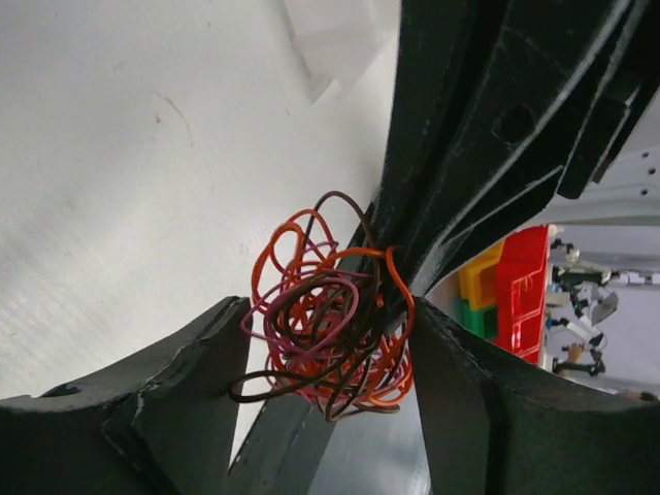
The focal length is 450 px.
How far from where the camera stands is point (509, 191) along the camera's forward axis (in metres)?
0.143

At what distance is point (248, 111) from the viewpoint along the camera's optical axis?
0.345 m

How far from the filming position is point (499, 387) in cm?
7.4

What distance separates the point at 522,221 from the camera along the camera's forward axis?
16.3 cm

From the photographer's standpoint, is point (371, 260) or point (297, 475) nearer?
point (371, 260)

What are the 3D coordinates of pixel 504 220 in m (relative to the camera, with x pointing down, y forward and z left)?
(-0.010, 0.163, -0.064)

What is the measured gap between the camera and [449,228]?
134 mm

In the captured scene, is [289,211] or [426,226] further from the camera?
[289,211]

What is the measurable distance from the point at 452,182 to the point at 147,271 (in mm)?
205

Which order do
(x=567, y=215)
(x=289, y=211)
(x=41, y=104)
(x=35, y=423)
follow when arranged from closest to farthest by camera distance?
(x=35, y=423) → (x=41, y=104) → (x=289, y=211) → (x=567, y=215)

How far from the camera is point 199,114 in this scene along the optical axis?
0.985 ft

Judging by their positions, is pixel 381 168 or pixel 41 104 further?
pixel 381 168

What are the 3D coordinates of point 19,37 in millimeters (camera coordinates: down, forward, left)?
(-95, 201, 140)

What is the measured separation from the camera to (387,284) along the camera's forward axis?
14.8cm

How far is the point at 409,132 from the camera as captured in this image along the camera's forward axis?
0.423 ft

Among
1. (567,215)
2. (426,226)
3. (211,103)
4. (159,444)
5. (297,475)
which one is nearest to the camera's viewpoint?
(159,444)

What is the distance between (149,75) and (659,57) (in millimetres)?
248

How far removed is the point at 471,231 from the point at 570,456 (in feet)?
0.394

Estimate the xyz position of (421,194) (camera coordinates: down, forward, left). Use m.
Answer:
(-0.016, 0.137, -0.028)

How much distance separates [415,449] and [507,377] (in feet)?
2.593

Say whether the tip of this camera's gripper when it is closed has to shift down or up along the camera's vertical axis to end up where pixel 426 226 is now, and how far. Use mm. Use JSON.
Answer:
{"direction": "up", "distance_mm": 26}

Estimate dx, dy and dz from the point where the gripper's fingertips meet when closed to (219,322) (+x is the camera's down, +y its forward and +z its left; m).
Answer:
(-0.001, -0.034, 0.028)

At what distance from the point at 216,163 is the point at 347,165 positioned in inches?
8.24

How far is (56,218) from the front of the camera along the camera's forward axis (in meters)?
0.220

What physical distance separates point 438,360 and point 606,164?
0.326ft

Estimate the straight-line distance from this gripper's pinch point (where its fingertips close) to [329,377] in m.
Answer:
0.025

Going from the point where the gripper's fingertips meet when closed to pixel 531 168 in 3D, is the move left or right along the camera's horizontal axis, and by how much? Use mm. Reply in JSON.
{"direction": "right", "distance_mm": 64}
